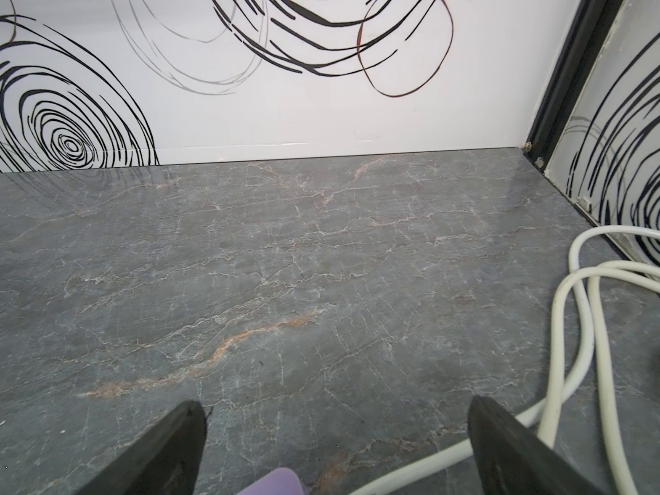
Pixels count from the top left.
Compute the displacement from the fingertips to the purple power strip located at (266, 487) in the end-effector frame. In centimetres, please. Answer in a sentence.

Your fingertips get to the purple power strip located at (266, 487) if you move the hand 3.6 cm left, 8.8 cm down and 2.1 cm forward.

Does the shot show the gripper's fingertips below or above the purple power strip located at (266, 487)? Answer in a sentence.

In the shot, the gripper's fingertips are above the purple power strip located at (266, 487).

